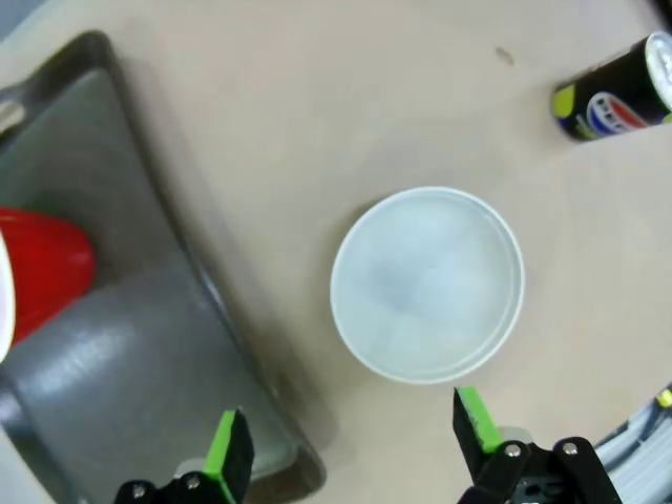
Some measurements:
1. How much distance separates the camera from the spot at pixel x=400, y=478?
About 0.276 metres
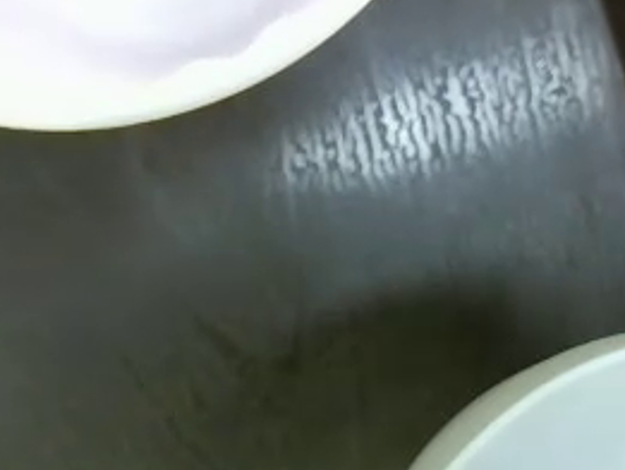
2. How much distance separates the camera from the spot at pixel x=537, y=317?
About 0.221 metres
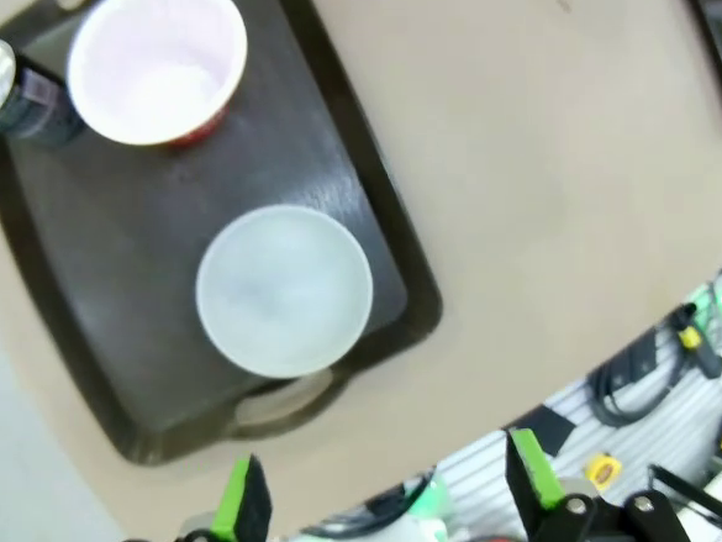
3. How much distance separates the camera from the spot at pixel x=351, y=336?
About 0.297 metres
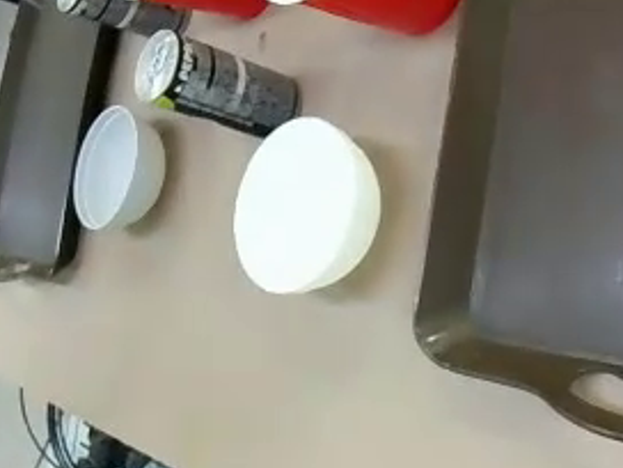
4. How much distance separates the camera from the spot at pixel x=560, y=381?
About 0.396 metres
